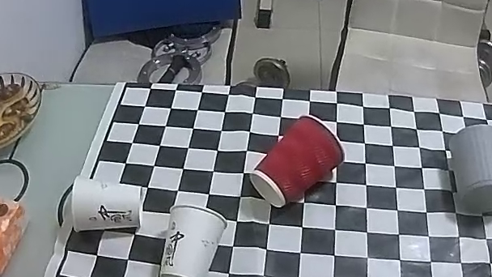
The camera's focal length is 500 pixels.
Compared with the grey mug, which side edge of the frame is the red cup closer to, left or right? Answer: left
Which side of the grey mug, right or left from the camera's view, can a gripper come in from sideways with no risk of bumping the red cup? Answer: right
